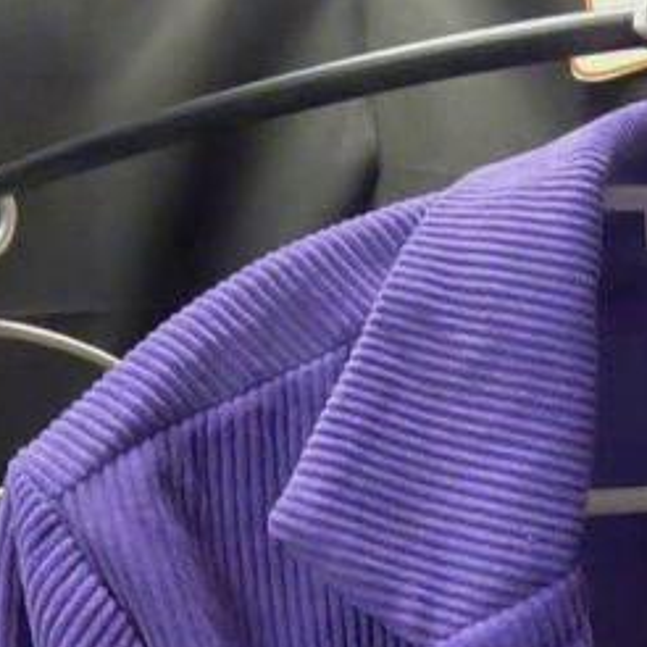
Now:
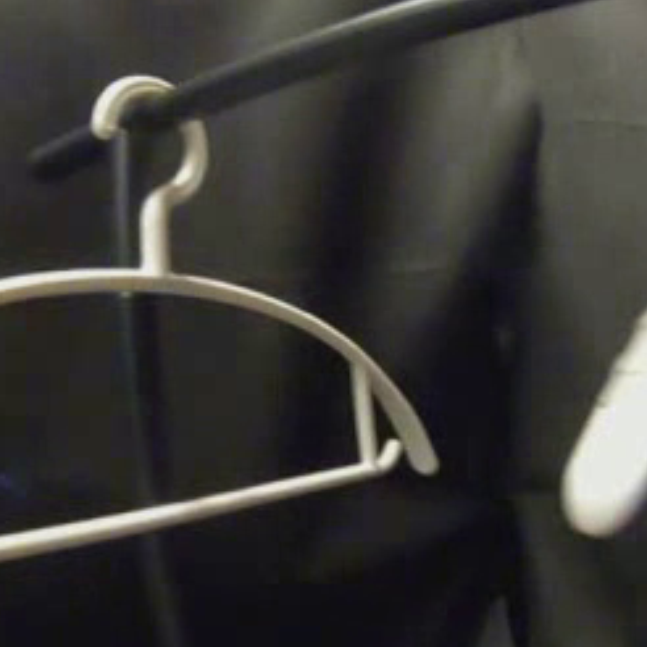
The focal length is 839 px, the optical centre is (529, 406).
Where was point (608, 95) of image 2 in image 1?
[443, 148]
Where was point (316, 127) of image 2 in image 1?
[166, 173]
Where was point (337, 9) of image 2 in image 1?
[186, 76]
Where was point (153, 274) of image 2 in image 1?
out of view
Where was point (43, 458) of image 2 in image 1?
out of view
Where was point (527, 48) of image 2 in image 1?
[381, 98]
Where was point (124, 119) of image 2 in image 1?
out of view
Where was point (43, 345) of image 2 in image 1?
out of view
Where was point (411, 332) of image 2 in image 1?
hidden
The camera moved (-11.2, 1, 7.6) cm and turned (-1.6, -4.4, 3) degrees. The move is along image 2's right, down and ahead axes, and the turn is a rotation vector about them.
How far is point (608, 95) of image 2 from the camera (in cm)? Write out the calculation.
Same point in image 1: (443, 148)
Lens distortion: too large to triangulate
Depth by eye ≈ 71.2 cm
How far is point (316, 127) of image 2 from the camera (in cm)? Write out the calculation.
Same point in image 1: (166, 173)
Lens distortion: too large to triangulate
Depth by eye ≈ 56.7 cm
